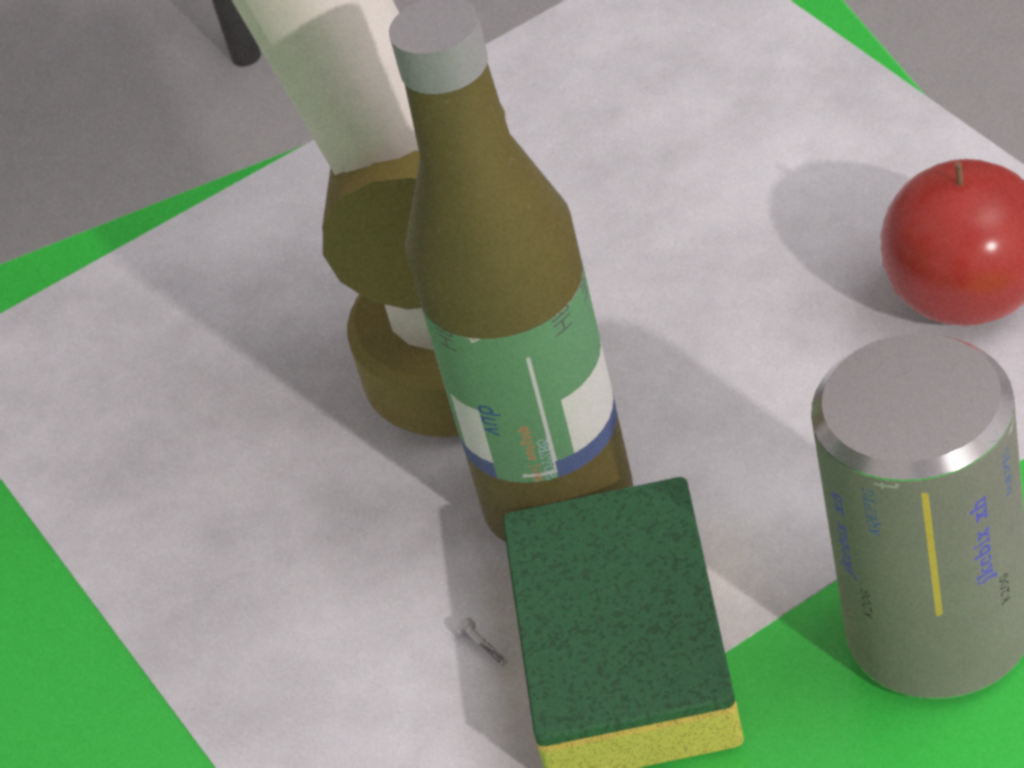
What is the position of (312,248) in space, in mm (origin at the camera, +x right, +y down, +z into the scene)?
(-87, -59, 1165)

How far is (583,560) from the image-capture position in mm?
968

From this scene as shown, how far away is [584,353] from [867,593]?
0.452 ft

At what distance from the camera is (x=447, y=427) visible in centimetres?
105.7

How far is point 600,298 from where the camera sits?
110.7 centimetres

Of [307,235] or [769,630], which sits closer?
[769,630]

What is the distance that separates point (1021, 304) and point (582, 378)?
191 mm

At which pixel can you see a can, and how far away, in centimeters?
[924, 512], 85.7 centimeters

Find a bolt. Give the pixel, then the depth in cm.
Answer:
[470,631], 98.6 cm

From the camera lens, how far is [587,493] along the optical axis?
1.00 metres

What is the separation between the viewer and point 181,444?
43.05 inches

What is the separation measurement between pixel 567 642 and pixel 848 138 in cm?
31.2

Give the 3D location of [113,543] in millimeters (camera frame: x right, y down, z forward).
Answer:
(-159, 64, 1061)

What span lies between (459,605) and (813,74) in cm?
32.5

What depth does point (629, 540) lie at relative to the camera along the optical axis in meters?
0.97

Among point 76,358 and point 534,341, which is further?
point 76,358

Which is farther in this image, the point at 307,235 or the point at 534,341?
the point at 307,235

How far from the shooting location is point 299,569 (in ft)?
3.38

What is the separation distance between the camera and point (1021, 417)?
1.02 m
